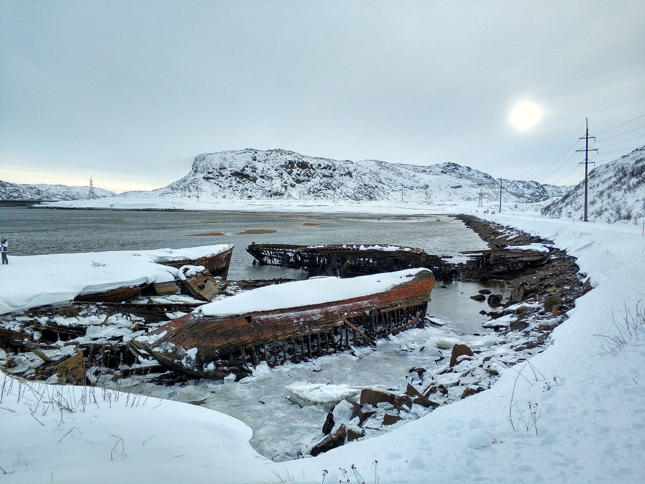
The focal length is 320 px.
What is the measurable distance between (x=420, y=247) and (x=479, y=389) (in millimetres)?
25580

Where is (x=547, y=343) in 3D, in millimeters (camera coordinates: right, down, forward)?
(4482, 2030, 6455)

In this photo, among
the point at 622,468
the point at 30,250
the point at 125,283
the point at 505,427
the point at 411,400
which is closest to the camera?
the point at 622,468

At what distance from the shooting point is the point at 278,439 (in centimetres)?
507

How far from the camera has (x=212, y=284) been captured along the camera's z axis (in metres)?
12.9

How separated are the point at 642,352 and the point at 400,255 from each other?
14.7 meters

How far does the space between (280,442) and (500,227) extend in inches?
1643

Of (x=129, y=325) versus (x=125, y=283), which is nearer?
(x=129, y=325)

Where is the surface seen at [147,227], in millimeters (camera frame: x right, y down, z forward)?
(-27574, -2216, 51061)

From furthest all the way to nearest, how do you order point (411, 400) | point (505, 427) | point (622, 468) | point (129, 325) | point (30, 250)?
1. point (30, 250)
2. point (129, 325)
3. point (411, 400)
4. point (505, 427)
5. point (622, 468)

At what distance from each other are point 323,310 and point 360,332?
125cm

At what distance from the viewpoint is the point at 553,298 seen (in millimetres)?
9648

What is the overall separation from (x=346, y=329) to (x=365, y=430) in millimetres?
4184

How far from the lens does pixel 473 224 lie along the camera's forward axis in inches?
2109

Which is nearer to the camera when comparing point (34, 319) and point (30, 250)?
point (34, 319)

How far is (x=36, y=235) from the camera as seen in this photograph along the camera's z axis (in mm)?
37096

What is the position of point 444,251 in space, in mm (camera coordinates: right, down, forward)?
(10289, 860, 27348)

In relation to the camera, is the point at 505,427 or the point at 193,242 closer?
the point at 505,427

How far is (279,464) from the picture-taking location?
3.79m

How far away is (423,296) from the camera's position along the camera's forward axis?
36.8 feet

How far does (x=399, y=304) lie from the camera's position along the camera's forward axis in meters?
10.3

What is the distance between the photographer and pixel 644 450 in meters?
2.78

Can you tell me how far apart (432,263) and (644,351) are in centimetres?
1424
